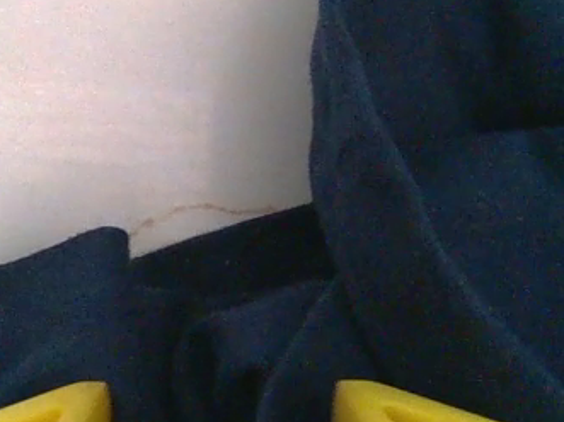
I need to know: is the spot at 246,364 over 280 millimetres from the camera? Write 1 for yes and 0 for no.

0

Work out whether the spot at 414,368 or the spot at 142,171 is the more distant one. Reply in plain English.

Measured from the camera, the farther of the spot at 414,368 and the spot at 142,171 is the spot at 142,171.

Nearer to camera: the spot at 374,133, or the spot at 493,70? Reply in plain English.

Comparing how far the spot at 374,133 and the spot at 493,70 are from the camera, the nearer is the spot at 374,133.

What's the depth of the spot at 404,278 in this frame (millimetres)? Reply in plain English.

The z-distance from the camera to the spot at 404,278 is 117 millimetres.

